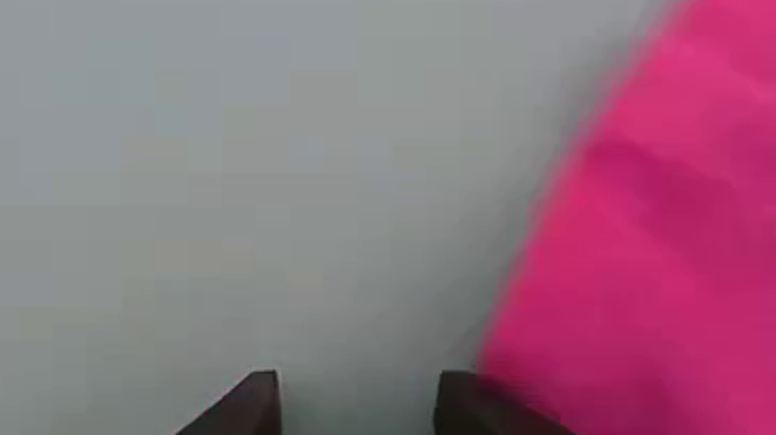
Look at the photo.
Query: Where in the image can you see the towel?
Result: (734,303)
